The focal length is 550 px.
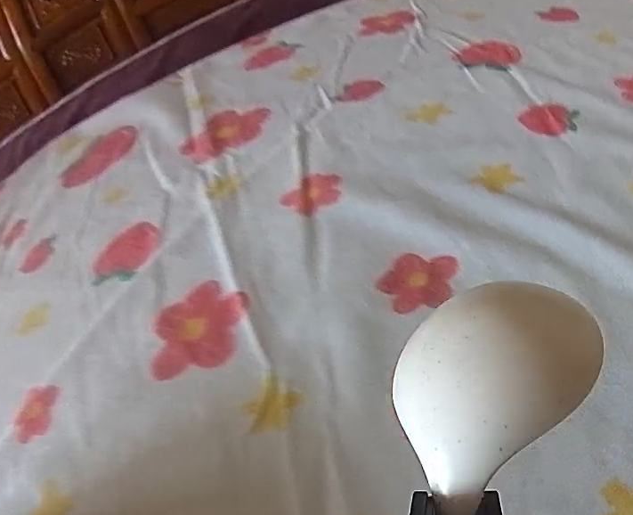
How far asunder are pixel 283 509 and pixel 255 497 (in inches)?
0.53

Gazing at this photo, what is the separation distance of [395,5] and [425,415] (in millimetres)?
466

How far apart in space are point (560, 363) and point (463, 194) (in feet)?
0.549

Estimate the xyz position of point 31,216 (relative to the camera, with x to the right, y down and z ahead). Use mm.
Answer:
(-249, -46, 430)

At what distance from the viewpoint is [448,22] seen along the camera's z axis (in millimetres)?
428

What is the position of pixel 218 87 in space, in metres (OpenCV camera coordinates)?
(-0.090, -0.148, 0.460)

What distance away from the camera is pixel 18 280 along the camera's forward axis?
0.368 m

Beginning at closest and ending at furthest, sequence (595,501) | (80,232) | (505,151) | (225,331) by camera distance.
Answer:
(595,501) → (225,331) → (505,151) → (80,232)

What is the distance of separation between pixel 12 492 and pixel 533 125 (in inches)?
13.76

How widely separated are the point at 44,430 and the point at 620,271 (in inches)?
11.56

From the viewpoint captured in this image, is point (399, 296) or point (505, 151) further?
point (505, 151)

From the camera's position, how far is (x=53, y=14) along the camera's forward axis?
0.980m

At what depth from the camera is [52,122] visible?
940mm

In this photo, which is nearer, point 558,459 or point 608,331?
point 558,459

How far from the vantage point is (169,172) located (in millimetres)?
381

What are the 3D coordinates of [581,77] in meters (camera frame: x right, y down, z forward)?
(0.166, -0.128, 0.322)

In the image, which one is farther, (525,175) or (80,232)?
(80,232)

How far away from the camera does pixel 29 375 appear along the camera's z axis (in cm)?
29.1

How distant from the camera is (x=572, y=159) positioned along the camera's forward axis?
266mm

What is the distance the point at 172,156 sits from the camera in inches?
15.65

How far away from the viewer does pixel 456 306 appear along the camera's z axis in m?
0.128

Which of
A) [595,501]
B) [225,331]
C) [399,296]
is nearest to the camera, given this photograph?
[595,501]

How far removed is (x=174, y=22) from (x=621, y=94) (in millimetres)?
981
